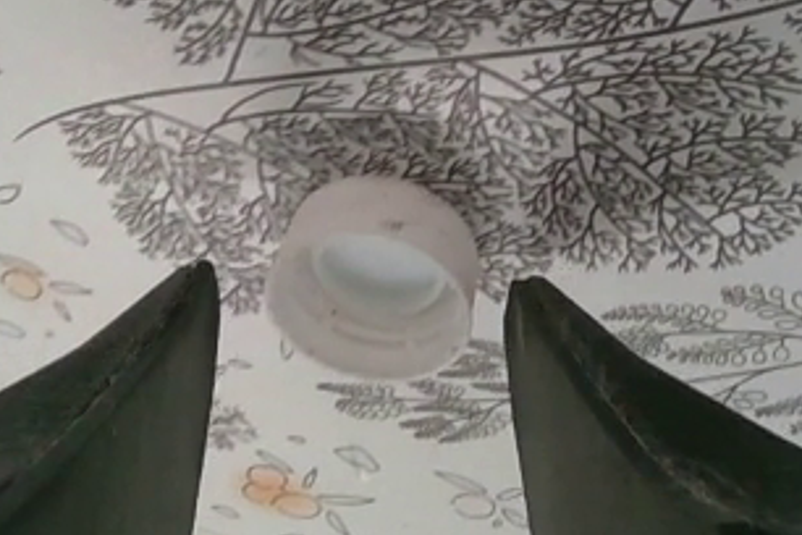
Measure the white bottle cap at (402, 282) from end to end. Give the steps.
Physical size ≈ 2.9 cm
Opposite edges: (276, 257), (474, 297)
Apparent size = √((474 − 276)² + (297 − 257)²) = 202 px
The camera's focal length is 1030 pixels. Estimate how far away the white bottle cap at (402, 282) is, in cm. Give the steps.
Depth = focal length × physical size ÷ apparent size = 1030 × 2.9 ÷ 202 = 14.8 cm
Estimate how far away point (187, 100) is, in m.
0.152
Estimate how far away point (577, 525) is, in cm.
9.7
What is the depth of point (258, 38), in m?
0.143
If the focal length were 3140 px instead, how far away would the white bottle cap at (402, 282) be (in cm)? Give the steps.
Depth = focal length × physical size ÷ apparent size = 3140 × 2.9 ÷ 202 = 45.1 cm
